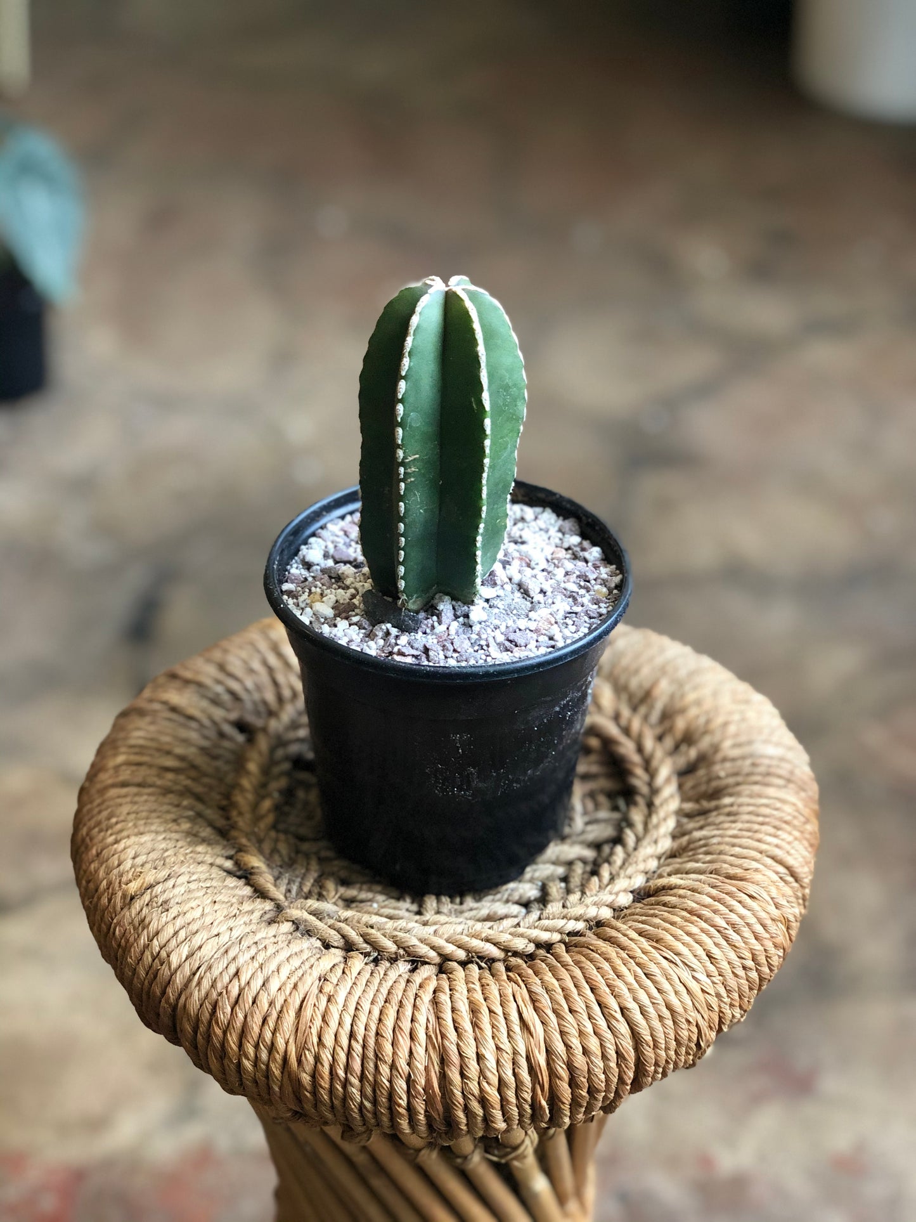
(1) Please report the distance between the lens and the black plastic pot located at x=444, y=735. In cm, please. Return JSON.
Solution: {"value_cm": 71.5}
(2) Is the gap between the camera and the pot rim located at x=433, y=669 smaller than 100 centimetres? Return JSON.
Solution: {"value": true}
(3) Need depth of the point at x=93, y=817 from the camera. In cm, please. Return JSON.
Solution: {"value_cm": 76.2}
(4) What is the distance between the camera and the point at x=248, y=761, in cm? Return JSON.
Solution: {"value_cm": 79.9}
